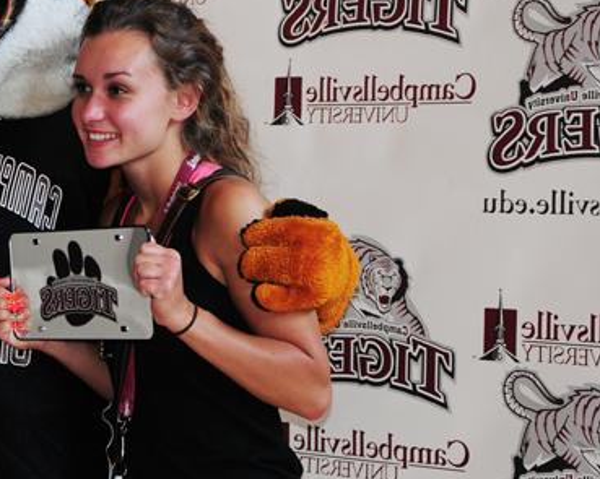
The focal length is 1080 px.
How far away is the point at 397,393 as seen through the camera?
81.3 inches

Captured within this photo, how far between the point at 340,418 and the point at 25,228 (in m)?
0.76

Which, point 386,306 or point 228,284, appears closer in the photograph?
point 228,284

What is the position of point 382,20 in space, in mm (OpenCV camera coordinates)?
(156, -413, 2024)

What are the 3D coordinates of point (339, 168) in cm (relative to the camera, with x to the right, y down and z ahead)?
(7, -14, 207)

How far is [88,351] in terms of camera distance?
1680mm

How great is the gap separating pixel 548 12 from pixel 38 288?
1.04m

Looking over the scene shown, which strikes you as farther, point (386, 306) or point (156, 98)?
point (386, 306)

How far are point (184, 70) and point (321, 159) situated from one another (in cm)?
60

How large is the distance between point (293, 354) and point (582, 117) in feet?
2.69

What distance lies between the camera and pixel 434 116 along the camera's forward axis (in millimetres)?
2006

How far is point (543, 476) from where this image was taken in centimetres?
199

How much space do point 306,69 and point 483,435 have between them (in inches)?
29.9

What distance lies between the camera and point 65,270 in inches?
57.3

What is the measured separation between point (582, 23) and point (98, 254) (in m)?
1.01

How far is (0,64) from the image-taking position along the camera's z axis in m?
1.67

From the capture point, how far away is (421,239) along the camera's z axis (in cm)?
202

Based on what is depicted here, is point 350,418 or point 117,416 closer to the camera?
point 117,416

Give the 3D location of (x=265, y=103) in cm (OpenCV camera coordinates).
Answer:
(-7, -27, 210)

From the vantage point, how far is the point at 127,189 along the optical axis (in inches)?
67.8

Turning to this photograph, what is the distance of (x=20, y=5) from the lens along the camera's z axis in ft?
5.49
